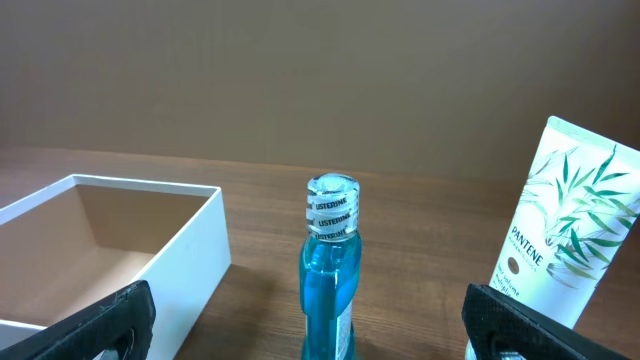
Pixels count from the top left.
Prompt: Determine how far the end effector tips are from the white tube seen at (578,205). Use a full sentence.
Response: The white tube seen at (578,205) is located 6.2 in from the end effector's fingertips.

